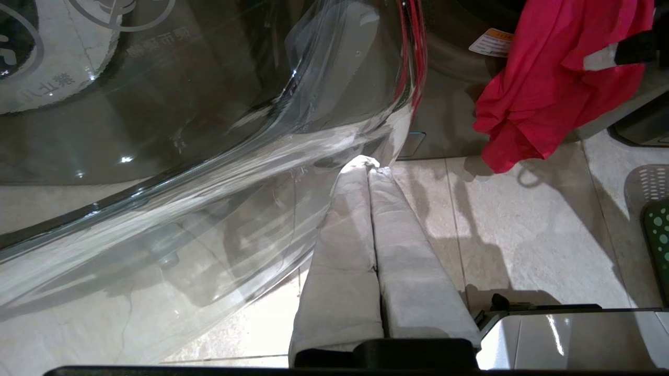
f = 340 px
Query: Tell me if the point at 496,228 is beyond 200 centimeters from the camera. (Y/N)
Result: N
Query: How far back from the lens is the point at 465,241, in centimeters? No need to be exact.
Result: 73 centimeters
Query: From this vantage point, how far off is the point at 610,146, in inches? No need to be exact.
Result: 32 inches
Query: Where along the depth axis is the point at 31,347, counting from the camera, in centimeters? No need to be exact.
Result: 69 centimeters
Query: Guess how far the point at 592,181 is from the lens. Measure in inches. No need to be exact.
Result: 31 inches
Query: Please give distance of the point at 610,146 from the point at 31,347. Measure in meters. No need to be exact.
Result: 1.36 meters
